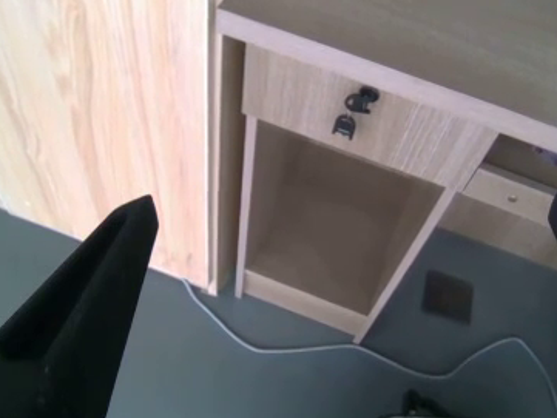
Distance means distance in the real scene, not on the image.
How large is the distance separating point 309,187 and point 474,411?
0.565m

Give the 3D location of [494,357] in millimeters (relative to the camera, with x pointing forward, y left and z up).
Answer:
(1036, -456, -314)

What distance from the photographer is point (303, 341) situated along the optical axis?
3.356ft

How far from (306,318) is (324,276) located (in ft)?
0.429

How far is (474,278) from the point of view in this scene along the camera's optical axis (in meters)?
1.143

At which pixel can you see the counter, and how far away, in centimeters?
[429, 37], 53.1 centimeters

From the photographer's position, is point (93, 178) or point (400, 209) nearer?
point (93, 178)

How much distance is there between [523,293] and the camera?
1133 millimetres

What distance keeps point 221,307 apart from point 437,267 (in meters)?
0.499

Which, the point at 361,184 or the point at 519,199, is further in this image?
the point at 361,184

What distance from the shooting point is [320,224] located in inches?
41.08

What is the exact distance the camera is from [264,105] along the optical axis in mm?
599

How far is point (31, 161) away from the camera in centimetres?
84.5

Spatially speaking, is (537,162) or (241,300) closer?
(537,162)

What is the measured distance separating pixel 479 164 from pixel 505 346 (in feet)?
2.146

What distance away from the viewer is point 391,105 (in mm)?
535

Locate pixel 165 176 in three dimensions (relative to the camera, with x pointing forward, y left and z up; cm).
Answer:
(75.2, 16.4, 4.6)

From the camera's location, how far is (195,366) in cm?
97.6
